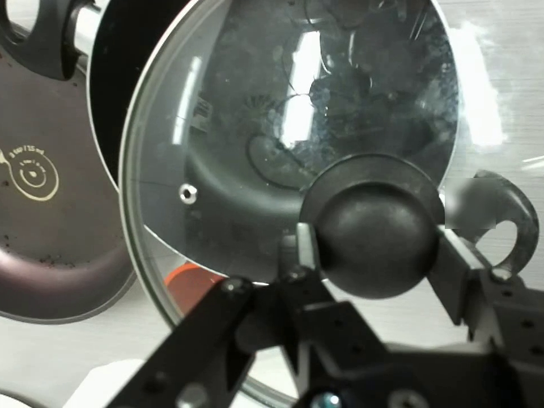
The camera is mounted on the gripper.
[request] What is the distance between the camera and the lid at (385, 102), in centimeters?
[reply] 17.1 cm
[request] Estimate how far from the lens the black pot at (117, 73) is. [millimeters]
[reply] 291 mm
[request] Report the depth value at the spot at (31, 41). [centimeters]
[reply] 28.9 cm
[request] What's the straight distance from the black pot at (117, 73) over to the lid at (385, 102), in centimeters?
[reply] 19.9 cm
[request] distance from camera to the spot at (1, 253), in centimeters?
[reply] 51.0 cm
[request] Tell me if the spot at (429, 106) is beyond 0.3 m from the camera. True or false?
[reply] false
